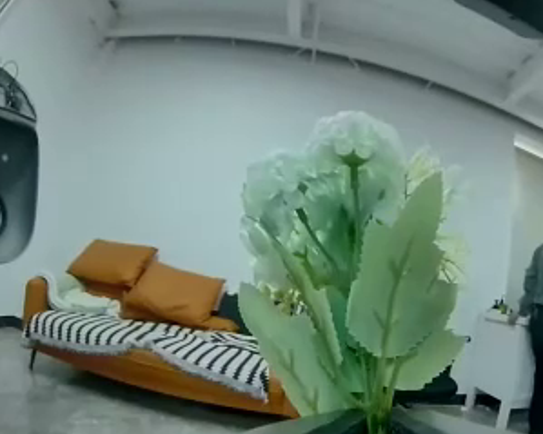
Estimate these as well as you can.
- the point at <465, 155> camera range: 1.9m
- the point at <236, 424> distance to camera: 1.2m
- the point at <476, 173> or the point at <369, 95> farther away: The point at <369, 95>
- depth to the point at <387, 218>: 0.1m
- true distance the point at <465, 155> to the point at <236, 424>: 2.5m
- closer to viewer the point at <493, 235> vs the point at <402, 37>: The point at <493, 235>
